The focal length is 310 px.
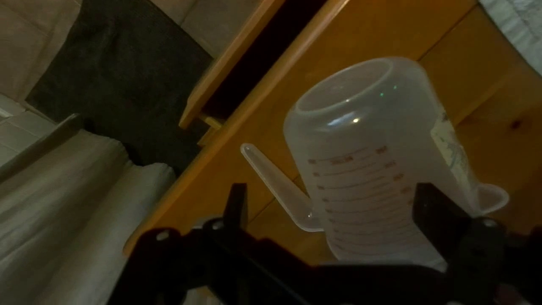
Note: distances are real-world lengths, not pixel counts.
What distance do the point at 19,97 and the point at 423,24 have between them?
1410 mm

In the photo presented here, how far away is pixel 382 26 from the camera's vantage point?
0.828 ft

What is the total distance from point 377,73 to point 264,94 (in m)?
0.108

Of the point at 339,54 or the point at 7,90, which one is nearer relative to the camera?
the point at 339,54

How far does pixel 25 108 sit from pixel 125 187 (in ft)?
1.669

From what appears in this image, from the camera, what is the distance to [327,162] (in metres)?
0.198

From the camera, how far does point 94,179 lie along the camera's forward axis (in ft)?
3.338

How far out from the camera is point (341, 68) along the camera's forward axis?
0.268 metres

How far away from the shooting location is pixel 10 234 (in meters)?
0.721

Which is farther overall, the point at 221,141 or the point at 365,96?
the point at 221,141

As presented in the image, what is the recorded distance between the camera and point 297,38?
274 millimetres

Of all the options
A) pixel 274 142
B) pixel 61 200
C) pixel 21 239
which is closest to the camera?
pixel 274 142

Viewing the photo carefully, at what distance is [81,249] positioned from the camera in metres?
0.851

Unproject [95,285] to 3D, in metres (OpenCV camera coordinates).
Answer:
(-0.438, 0.322, 0.763)

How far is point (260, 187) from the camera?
329 mm

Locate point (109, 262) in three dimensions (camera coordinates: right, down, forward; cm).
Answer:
(-43.8, 28.7, 83.0)

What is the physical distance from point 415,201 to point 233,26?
1.000 meters
